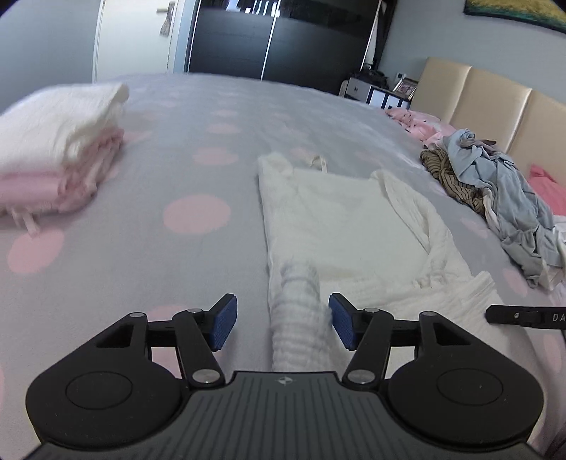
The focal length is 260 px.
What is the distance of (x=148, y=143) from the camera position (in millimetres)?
369

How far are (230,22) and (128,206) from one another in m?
2.339

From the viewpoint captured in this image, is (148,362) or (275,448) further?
(148,362)

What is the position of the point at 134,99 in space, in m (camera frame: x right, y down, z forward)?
(-0.441, -0.399, 0.603)

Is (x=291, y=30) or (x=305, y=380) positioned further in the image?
(x=291, y=30)

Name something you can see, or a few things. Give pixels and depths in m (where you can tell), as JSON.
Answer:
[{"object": "beige headboard", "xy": [495, 106]}, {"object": "white crinkled garment", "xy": [340, 226], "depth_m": 0.282}, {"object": "dark wardrobe", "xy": [283, 39], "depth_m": 1.845}]

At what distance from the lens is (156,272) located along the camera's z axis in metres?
0.192

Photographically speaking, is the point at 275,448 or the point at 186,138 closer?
the point at 275,448

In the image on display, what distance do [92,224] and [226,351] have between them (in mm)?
182

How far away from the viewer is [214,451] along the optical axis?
0.035 metres

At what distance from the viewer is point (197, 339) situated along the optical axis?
77 millimetres

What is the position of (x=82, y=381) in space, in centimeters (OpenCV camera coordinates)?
(-5.2, 3.7, 4.4)

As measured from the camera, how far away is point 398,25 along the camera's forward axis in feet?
5.467

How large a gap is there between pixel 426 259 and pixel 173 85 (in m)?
1.027

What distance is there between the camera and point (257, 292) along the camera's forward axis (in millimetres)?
202

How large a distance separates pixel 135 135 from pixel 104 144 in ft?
0.425

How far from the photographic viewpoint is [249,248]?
23.8cm

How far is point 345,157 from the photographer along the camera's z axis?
1.662ft
